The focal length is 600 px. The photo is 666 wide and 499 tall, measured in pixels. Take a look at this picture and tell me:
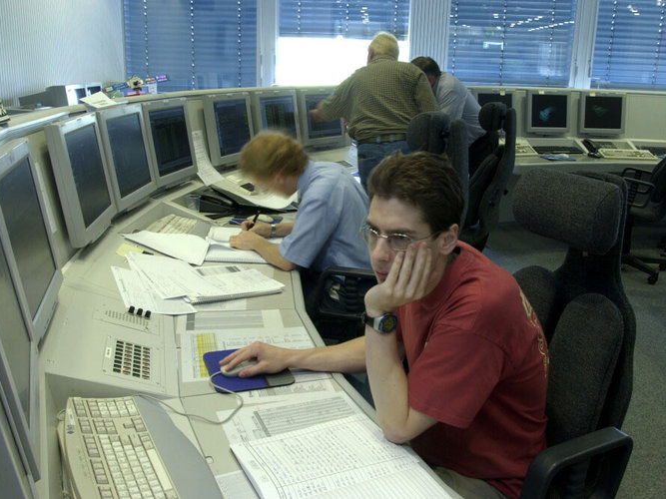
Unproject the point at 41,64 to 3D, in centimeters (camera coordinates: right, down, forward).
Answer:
(-231, -147, 480)

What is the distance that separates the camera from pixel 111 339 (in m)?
1.26

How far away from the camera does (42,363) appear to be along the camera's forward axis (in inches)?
43.2

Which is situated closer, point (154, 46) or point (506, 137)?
point (506, 137)

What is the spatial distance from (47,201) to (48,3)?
13.7ft

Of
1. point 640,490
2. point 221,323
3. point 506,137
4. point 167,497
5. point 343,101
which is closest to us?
point 167,497

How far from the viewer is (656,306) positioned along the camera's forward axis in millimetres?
3403

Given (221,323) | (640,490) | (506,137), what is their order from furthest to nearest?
(506,137) → (640,490) → (221,323)

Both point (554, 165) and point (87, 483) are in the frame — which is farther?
point (554, 165)

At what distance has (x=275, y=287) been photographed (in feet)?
5.69

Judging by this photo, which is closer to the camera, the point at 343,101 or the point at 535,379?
the point at 535,379

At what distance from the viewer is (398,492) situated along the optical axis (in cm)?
90

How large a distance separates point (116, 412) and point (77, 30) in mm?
5061

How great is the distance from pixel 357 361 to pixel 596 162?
3.49m

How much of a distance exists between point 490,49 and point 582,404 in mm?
5261

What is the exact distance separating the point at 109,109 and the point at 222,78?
401 cm

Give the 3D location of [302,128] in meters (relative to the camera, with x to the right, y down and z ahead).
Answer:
(-0.19, -0.76, 3.74)

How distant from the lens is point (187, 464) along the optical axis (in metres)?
0.92

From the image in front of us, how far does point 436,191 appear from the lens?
107cm

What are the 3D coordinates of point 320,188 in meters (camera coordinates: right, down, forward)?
(-0.04, -0.21, 2.01)

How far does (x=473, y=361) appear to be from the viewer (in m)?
1.01

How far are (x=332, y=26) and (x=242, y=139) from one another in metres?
2.92

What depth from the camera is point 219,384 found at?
3.94 ft
